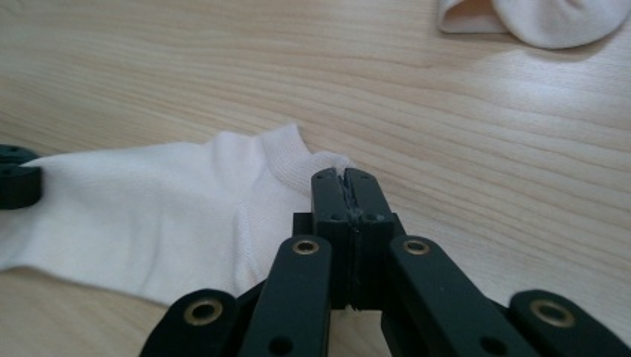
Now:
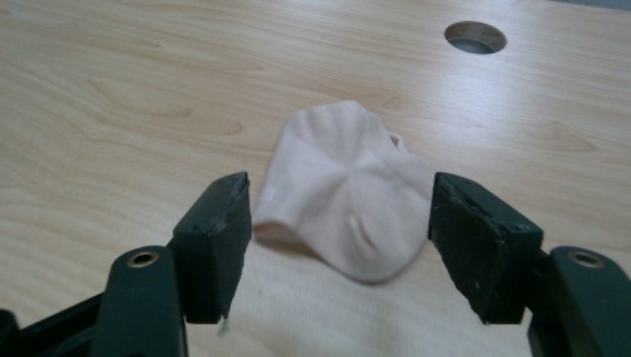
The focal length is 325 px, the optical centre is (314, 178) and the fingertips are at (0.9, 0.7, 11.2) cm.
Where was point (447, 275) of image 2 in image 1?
out of view
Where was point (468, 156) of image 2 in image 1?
out of view
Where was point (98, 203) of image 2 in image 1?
[283, 29]
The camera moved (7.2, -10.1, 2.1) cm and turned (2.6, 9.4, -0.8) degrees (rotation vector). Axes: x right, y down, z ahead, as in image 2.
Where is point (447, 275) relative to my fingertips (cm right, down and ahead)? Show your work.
Match in image 1: out of view, so can't triangulate
Depth by eye ≈ 15.5 cm
Right of the camera = (x − centre x) × depth ÷ focal length = (447 − 314) × 15.5 ÷ 325 = 6.3 cm
Down from the camera = (y − centre y) × depth ÷ focal length = (275 − 178) × 15.5 ÷ 325 = 4.6 cm
From the fingertips = (right, down, depth) − fingertips = (6.3, 4.6, 15.5) − (0.9, 0.7, 11.2) = (5.4, 3.9, 4.3) cm
Would closing now pinch that exact spot? no
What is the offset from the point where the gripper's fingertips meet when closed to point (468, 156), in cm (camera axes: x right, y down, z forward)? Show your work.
Match in image 1: out of view, so can't triangulate
Depth by eye ≈ 19.6 cm
Right of the camera = (x − centre x) × depth ÷ focal length = (468 − 314) × 19.6 ÷ 325 = 9.3 cm
Down from the camera = (y − centre y) × depth ÷ focal length = (156 − 178) × 19.6 ÷ 325 = -1.3 cm
From the fingertips = (right, down, depth) − fingertips = (9.3, -1.3, 19.6) − (0.9, 0.7, 11.2) = (8.4, -2.0, 8.4) cm
Would closing now pinch that exact spot? no
